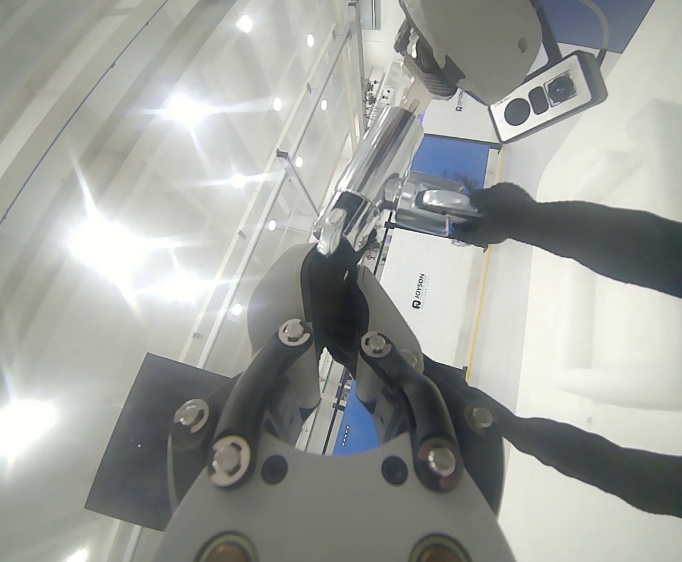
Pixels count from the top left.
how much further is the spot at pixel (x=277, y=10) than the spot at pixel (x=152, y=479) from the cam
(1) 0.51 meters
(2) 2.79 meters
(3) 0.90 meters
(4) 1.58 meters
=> 3
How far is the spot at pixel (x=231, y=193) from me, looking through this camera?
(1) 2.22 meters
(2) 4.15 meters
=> 2
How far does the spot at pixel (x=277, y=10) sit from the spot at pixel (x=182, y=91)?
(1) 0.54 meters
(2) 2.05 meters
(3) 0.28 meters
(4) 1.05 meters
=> 2
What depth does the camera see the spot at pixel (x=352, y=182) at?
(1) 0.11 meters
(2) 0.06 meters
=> 1
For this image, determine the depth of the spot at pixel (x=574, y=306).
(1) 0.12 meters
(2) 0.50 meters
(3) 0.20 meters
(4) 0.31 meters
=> 4
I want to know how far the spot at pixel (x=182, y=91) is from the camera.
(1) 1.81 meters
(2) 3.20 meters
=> 2
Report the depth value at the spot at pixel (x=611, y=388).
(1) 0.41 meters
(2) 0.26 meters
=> 2
